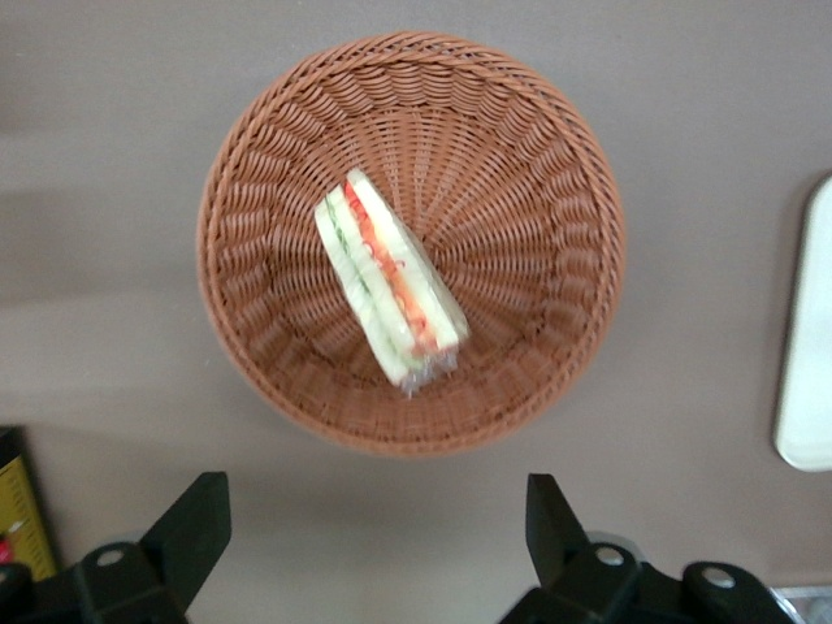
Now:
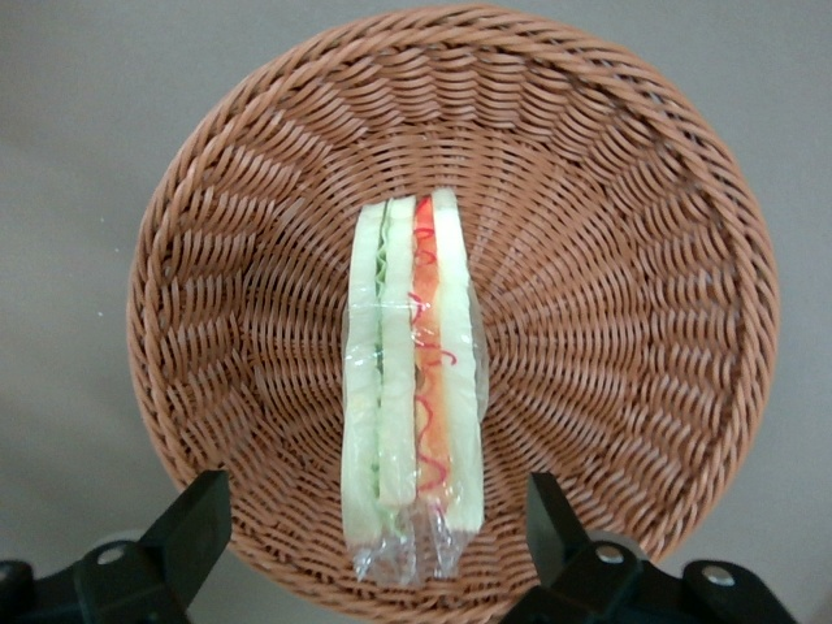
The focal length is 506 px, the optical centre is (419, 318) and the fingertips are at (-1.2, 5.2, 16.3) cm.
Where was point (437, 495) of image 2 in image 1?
[426, 335]
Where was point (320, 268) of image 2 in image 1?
[312, 258]
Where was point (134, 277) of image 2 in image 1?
[215, 322]
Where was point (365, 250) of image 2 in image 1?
[327, 233]
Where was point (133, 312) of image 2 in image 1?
[225, 342]
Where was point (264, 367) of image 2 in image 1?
[316, 337]
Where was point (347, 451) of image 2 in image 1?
[372, 341]
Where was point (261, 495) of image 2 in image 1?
[358, 410]
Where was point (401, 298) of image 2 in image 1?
[359, 247]
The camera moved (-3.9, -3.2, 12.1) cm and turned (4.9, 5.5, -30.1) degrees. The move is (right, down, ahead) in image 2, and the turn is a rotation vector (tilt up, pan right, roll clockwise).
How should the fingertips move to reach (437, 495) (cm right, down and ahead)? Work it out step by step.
In image 1: (426, 335)
Lens distortion: small
Corrected for the turn = (426, 335) rotated by (-4.9, -5.5, 30.1) degrees = (359, 365)
Parallax in y = 365 - 495 = -130 px
Pixels from centre = 365 - 318 = 47 px
Depth = (focal length * move down - pixels from centre * move ahead) / parallax = (506 * (-3.2) - 47 * 12.1) / (-130) = (-1619.2 - 568.7) / (-130) = -2187.9 / (-130) = 16.8 cm
Right of the camera = (x - centre x) * depth / focal length = (437 - 419) * 16.8 / 506 = 0.6 cm
Down from the camera = (y - centre y) * depth / focal length = (495 - 318) * 16.8 / 506 = 5.9 cm
Offset = (right, down, depth) - fingertips = (0.6, 5.9, 16.8) - (-1.2, 5.2, 16.3) = (1.8, 0.7, 0.5) cm
Would the fingertips close on that exact spot? yes
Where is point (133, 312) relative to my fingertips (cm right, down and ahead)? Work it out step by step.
In image 1: (225, 342)
Lens distortion: small
Corrected for the turn = (225, 342) rotated by (-4.9, -5.5, 30.1) degrees = (173, 268)
Parallax in y = 268 - 312 = -44 px
Pixels from centre = 268 - 318 = -50 px
Depth = (focal length * move down - pixels from centre * move ahead) / parallax = (506 * (-3.2) - (-50) * 12.1) / (-44) = (-1619.2 - (-605)) / (-44) = -1014.2 / (-44) = 23.1 cm
Right of the camera = (x - centre x) * depth / focal length = (133 - 419) * 23.1 / 506 = -13.1 cm
Down from the camera = (y - centre y) * depth / focal length = (312 - 318) * 23.1 / 506 = -0.3 cm
Offset = (right, down, depth) - fingertips = (-13.1, -0.3, 23.1) - (-1.2, 5.2, 16.3) = (-11.9, -5.5, 6.8) cm
Would the fingertips close on that exact spot? no
